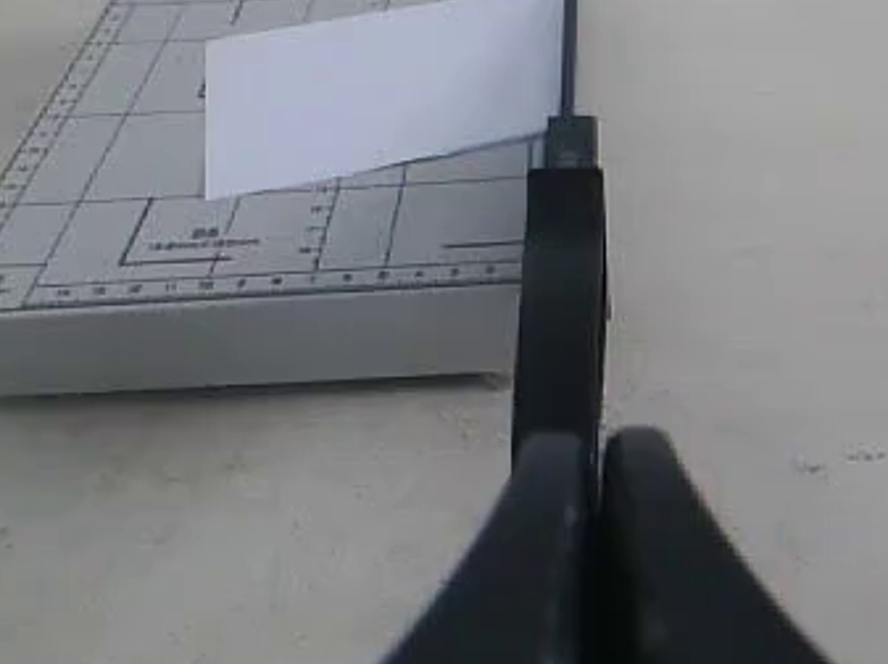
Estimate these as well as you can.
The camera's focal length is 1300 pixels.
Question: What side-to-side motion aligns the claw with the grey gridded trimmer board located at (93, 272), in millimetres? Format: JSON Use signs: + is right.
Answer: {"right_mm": -142}

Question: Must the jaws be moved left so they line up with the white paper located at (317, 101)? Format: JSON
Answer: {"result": true}

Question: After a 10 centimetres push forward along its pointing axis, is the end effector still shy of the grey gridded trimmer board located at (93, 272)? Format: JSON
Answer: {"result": true}

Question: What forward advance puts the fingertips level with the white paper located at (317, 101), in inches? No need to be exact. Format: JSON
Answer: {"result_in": 13}

